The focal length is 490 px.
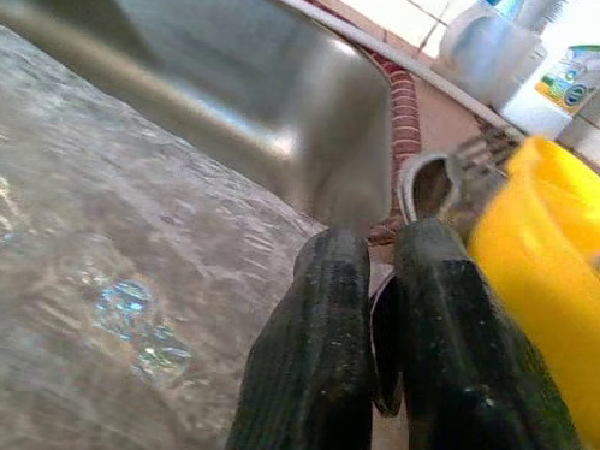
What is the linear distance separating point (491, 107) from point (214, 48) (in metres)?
0.259

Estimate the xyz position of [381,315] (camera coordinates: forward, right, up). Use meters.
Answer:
(0.079, 0.013, -0.015)

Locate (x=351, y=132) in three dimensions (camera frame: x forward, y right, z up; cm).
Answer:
(40.3, 4.3, 7.7)

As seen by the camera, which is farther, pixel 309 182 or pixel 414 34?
pixel 414 34

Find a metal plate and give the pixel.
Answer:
(422, 176)

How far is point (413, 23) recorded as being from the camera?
0.487 m

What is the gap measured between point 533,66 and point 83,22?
410 mm

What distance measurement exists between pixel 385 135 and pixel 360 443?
10.86 inches

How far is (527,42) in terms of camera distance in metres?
0.387

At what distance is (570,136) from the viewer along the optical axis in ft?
1.696

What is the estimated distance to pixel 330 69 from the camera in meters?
0.426

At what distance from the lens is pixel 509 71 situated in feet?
1.324

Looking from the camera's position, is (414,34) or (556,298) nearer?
(556,298)

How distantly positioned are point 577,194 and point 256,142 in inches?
12.53

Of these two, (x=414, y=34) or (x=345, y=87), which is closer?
(x=345, y=87)

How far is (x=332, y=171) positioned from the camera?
1.310 feet

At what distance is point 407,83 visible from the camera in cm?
38.4

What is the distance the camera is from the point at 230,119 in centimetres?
47.6
